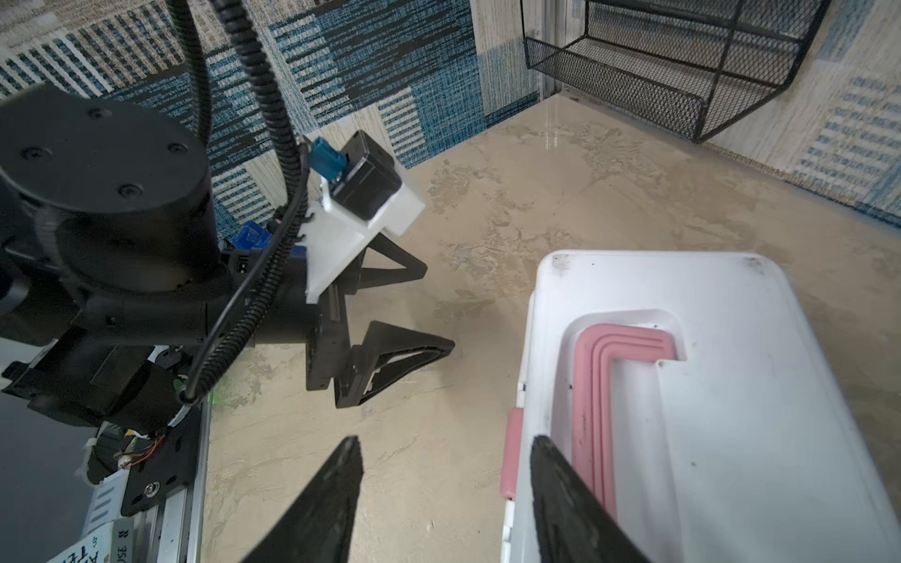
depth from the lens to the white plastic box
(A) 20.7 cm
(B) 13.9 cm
B
